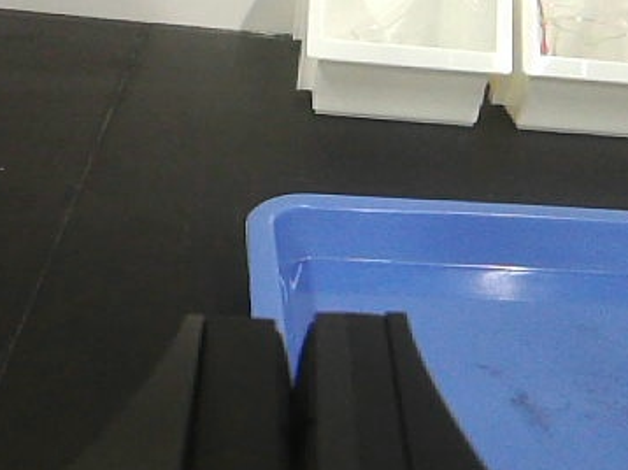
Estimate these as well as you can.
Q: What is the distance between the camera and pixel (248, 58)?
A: Depth: 77 centimetres.
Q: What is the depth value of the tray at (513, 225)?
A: 50 centimetres, roughly.
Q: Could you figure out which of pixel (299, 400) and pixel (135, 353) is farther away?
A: Pixel (135, 353), I'd say.
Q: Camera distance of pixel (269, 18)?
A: I'd say 84 centimetres.
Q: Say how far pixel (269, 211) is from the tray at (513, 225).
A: approx 14 centimetres
